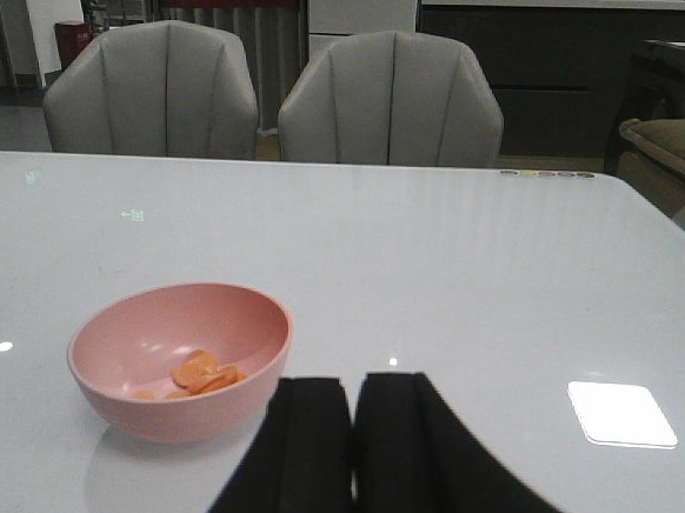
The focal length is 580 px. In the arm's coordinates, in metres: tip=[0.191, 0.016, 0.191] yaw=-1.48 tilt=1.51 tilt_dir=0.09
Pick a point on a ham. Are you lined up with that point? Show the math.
Ham: pixel (201, 375)
Spot straight below the gripper: (353, 419)
Offset right in the picture ≈ -0.105 m
Offset up in the picture ≈ 0.243 m
Picture right, in the arm's axes = (cos(yaw), sin(yaw)) = (cos(-1.48), sin(-1.48)) = (0.091, -0.996)
Picture up, in the arm's axes = (-sin(yaw), cos(yaw)) = (0.996, 0.091)
Move = offset right × picture right + offset up × picture up = -0.105 × (0.091, -0.996) + 0.243 × (0.996, 0.091) = (0.232, 0.127) m
Target = tip + move = (0.191, 0.016) + (0.232, 0.127) = (0.423, 0.143) m
Length of the move = √(0.232² + 0.127²) = 0.264 m
Lined up (within 0.02 m)? 0.264 ≥ 0.02, so no
